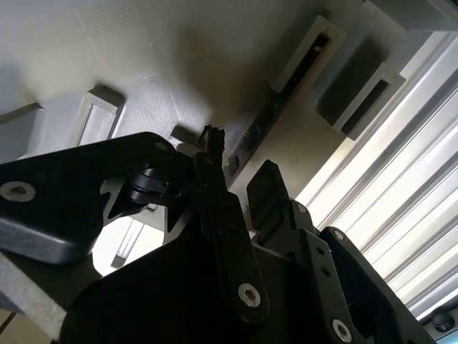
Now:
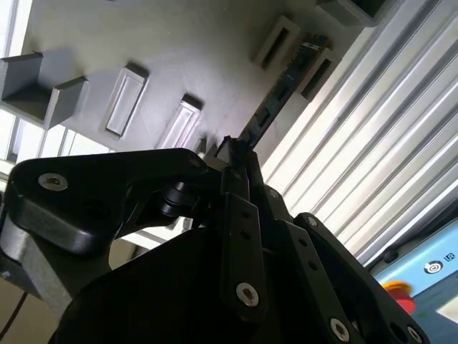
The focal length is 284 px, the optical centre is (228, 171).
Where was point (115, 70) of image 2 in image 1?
[77, 95]
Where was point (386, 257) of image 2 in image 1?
[437, 322]
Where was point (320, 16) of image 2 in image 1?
[370, 16]
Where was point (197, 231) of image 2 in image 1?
on the gripper
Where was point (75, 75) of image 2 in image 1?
[25, 102]
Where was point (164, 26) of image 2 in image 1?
[145, 34]
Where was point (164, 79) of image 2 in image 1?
[146, 107]
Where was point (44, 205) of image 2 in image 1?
on the gripper
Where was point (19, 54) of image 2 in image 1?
out of view
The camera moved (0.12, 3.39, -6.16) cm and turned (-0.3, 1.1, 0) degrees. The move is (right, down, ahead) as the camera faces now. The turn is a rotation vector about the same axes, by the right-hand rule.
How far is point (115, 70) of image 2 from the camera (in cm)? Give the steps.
Same point in image 1: (77, 95)
Lens distortion: small
With the camera's turn undone = (77, 95) rotated by (0.3, -1.1, 0) degrees = (70, 93)
Parallax in x = 70 − 115 = -45 px
Pixels from centre = 70 − 228 = -158 px
Depth = (focal length × move right − pixels from centre × move ahead) / parallax = (284 × 0.12 − (-158) × (-6.16)) / (-45) = (34.08 − 973.28) / (-45) = -939.2 / (-45) = 20.9 cm
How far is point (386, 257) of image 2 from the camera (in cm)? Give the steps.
Same point in image 1: (437, 322)
Lens distortion: small
With the camera's turn undone = (437, 322) rotated by (0.3, -1.1, 0) degrees = (428, 318)
Parallax in y = 318 − 257 = 61 px
Pixels from centre = 318 − 171 = 147 px
Depth = (focal length × move down − pixels from centre × move ahead) / parallax = (284 × 3.39 − 147 × (-6.16)) / 61 = (962.76 − (-905.52)) / 61 = 1868.28 / 61 = 30.6 cm
